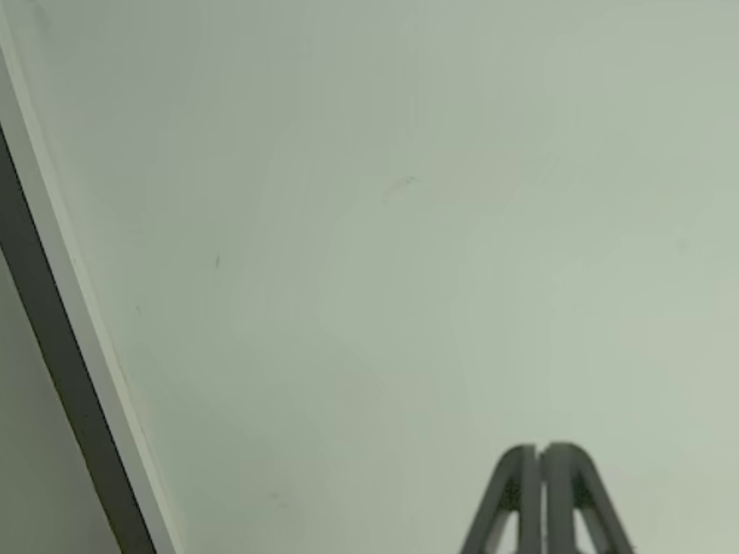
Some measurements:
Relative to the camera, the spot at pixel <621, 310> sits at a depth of 63.7 centimetres.
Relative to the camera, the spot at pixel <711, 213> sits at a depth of 58.7 centimetres.
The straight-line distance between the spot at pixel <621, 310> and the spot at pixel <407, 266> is 19.9 centimetres.
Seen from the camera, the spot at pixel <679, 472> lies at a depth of 68.8 centimetres.
